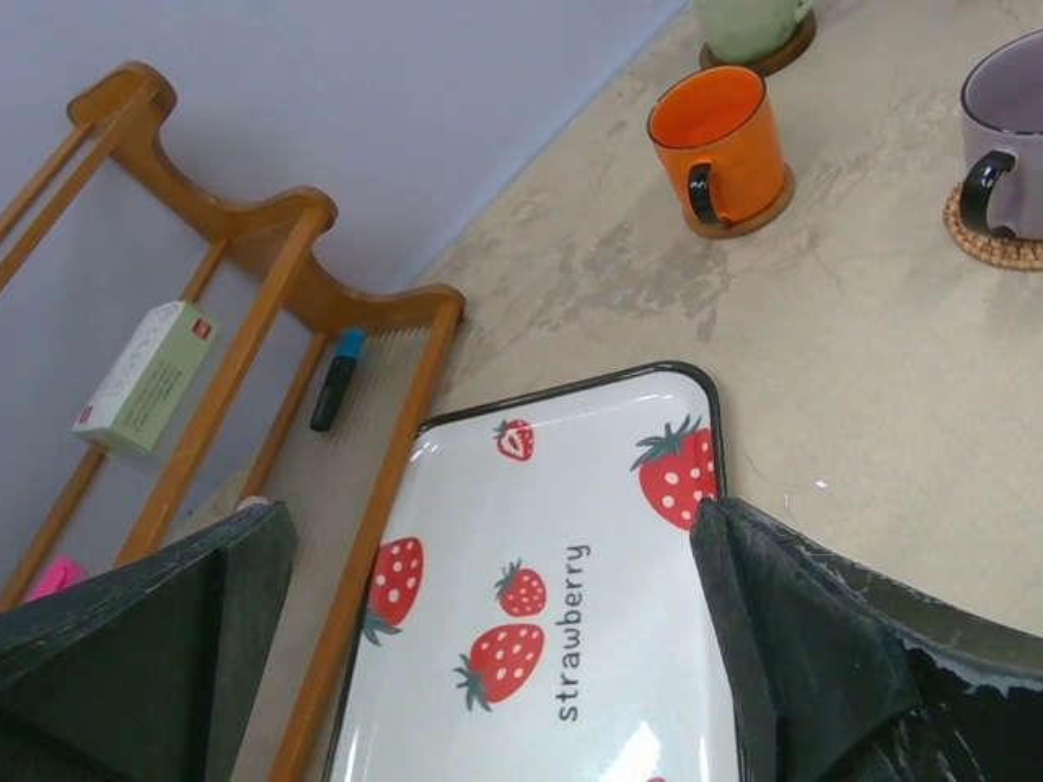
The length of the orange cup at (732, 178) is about 11.6 centimetres.
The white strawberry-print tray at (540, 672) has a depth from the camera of 42.1 centimetres.
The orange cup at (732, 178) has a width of 7.9 centimetres.
